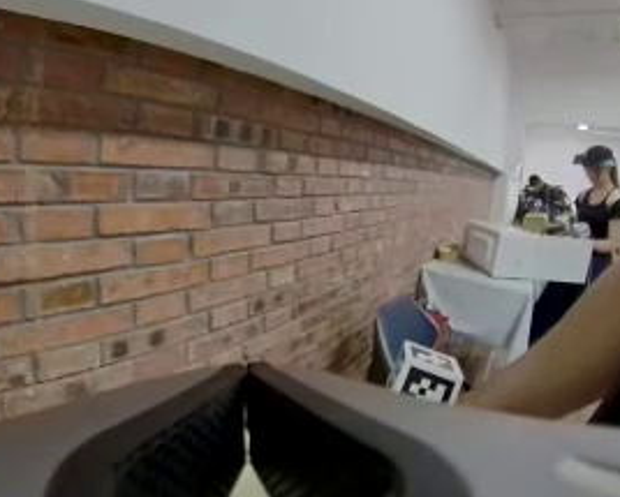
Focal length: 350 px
Point (174, 361) or point (257, 310): which one is nearer the camera?
A. point (174, 361) B. point (257, 310)
Answer: A.
I need to know: is point (223, 347) over 40 centimetres from the camera?
A. Yes B. No
Answer: A.
How far back from the lens is point (489, 130)?
A. 263 centimetres B. 165 centimetres C. 65 centimetres D. 103 centimetres
Answer: A.
Check whether point (496, 35) lies at a greater depth than point (98, 352).
A. No B. Yes
Answer: B.
Work out how far point (234, 8) is from the camera's viewpoint.
A. 81 centimetres B. 43 centimetres C. 23 centimetres
Answer: B.
